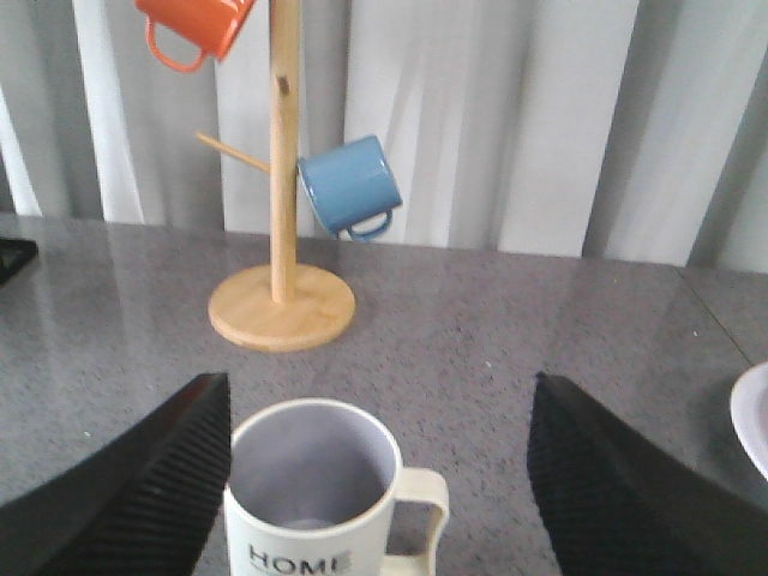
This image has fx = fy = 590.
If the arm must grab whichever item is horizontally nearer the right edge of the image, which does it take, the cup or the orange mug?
the cup
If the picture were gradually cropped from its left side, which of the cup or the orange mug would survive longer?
the cup
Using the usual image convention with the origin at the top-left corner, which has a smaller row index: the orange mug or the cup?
the orange mug
